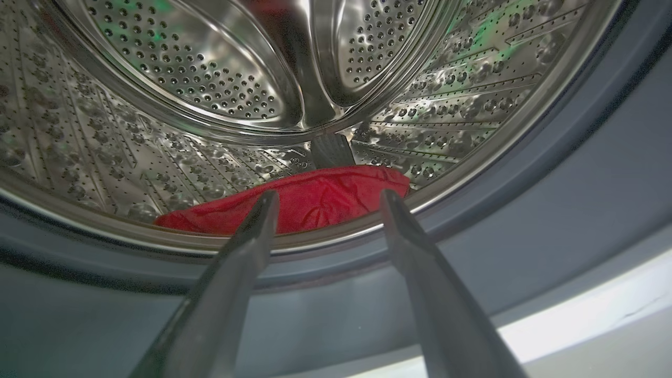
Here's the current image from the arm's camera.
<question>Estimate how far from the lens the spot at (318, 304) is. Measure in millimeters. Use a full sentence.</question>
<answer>In camera coordinates, the spot at (318, 304) has a depth of 180 millimetres.</answer>
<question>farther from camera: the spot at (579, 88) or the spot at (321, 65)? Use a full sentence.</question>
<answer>Comparing the spot at (579, 88) with the spot at (321, 65), the object at greater depth is the spot at (321, 65).</answer>
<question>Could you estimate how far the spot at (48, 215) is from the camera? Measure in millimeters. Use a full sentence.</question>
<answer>Along the camera's viewing axis, the spot at (48, 215) is 132 millimetres out.</answer>
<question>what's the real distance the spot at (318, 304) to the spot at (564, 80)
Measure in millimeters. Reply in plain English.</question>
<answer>Straight-line distance, the spot at (318, 304) to the spot at (564, 80): 209 millimetres.</answer>
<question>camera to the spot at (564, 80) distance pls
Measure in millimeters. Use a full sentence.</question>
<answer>Measured from the camera, the spot at (564, 80) is 148 millimetres away.</answer>
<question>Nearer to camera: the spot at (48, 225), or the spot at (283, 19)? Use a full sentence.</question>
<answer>Of the spot at (283, 19) and the spot at (48, 225), the one nearer the lens is the spot at (48, 225).</answer>
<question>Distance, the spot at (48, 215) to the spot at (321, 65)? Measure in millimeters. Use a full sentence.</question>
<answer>The distance from the spot at (48, 215) to the spot at (321, 65) is 377 millimetres.</answer>
